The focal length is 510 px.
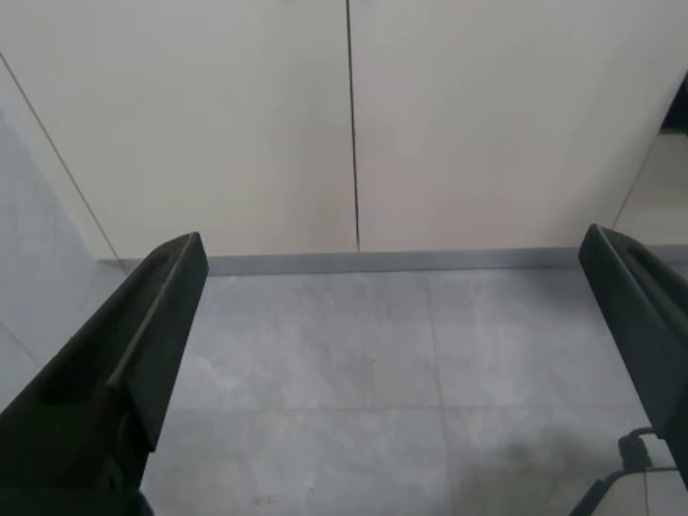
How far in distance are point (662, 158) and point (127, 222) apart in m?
0.806

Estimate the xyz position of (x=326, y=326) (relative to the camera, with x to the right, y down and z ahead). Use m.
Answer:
(-0.031, 0.122, 0.909)

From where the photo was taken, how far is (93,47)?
23.41 inches

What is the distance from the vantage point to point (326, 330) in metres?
0.902

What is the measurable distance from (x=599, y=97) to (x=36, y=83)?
0.702 metres

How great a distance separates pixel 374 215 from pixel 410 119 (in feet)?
0.580

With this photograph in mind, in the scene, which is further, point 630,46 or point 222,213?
point 222,213

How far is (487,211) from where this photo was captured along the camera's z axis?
2.580 ft

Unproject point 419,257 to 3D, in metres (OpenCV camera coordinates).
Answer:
(0.143, -0.001, 0.949)

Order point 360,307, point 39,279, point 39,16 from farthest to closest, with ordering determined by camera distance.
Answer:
point 360,307 → point 39,279 → point 39,16

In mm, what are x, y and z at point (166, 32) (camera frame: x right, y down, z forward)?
(-200, -255, 581)

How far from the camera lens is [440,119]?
26.13 inches

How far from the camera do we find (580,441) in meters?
0.752

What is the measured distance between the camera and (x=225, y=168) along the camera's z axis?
72.7 centimetres

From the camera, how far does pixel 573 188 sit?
74.9 cm

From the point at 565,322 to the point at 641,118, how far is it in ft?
1.242

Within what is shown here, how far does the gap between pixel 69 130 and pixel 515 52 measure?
57.6 centimetres

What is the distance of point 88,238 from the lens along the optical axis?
2.740 feet

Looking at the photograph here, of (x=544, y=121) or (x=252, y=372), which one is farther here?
(x=252, y=372)

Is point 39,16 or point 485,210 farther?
point 485,210

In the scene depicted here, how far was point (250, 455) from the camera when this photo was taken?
761 millimetres

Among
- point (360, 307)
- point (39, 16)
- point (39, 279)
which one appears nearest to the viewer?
point (39, 16)

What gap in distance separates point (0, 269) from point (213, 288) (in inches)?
14.76
